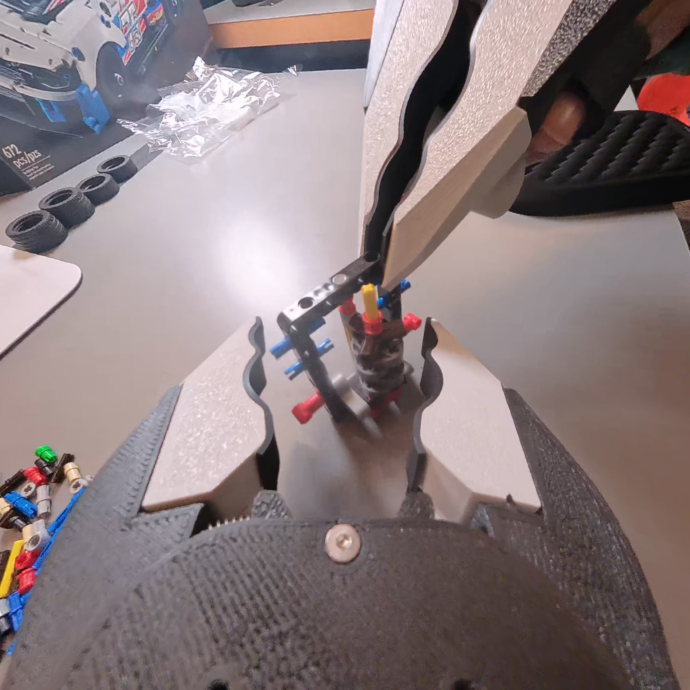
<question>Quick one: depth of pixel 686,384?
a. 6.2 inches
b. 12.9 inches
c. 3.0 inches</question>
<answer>a</answer>
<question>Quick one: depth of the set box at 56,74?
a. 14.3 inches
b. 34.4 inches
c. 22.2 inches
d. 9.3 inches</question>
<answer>a</answer>
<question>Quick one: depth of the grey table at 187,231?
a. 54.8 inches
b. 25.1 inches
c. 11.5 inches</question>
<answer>c</answer>
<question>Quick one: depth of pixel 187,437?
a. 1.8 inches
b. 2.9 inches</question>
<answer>b</answer>
